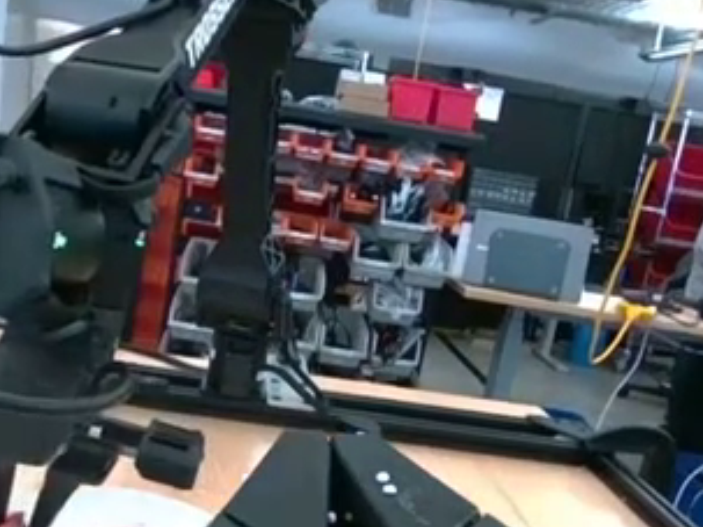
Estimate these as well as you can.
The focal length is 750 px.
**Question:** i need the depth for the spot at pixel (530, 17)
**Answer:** 497.6 cm

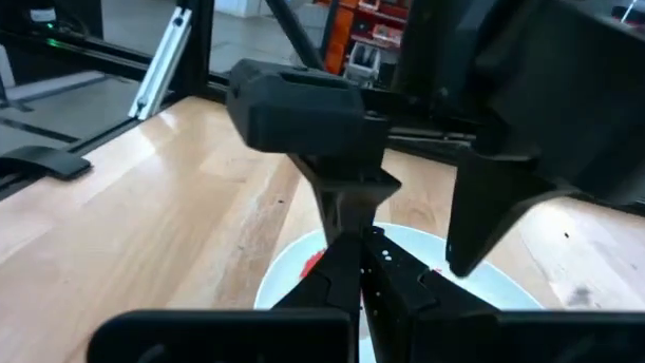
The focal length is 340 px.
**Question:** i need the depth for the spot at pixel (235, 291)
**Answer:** 20.9 cm

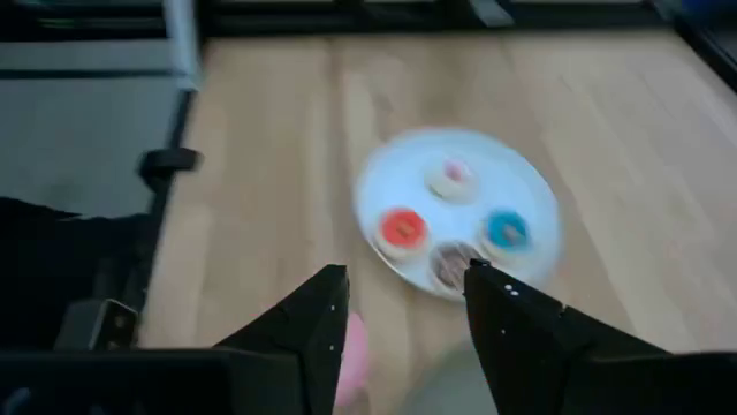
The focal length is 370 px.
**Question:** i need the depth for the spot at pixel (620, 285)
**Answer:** 33.6 cm

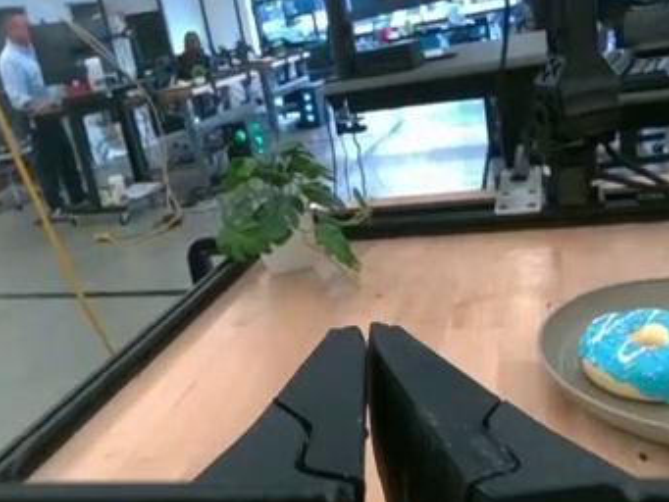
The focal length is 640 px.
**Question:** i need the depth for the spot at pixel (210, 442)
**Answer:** 43.8 cm

